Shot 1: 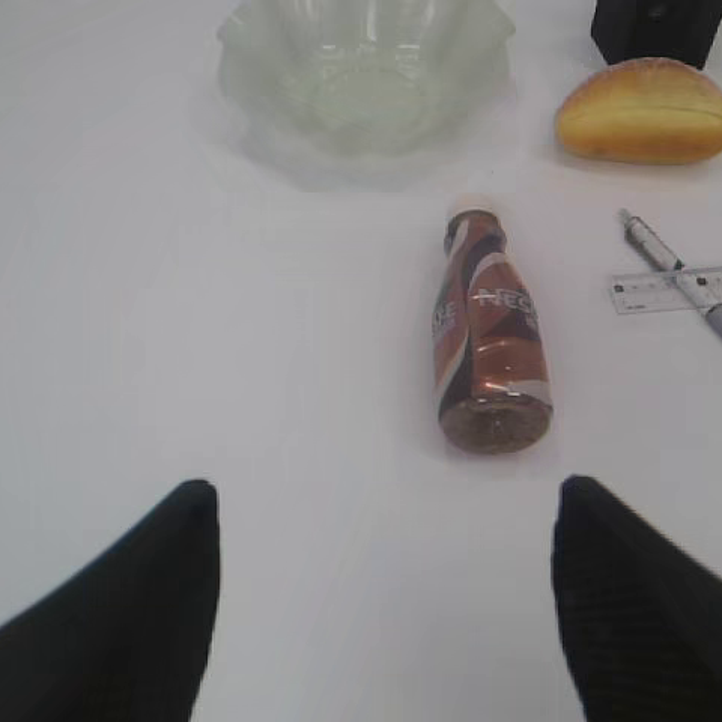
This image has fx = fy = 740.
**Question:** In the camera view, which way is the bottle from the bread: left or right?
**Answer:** left

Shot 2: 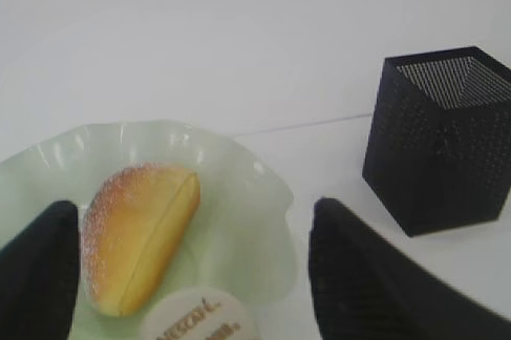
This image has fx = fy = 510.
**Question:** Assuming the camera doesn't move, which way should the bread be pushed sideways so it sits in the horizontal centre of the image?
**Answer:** right

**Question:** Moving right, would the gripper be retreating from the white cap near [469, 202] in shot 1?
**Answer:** nope

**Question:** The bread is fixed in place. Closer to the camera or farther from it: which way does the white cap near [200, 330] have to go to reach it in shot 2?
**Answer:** farther

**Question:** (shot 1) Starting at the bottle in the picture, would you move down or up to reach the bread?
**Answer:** up

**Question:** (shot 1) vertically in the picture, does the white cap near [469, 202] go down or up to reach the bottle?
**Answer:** down

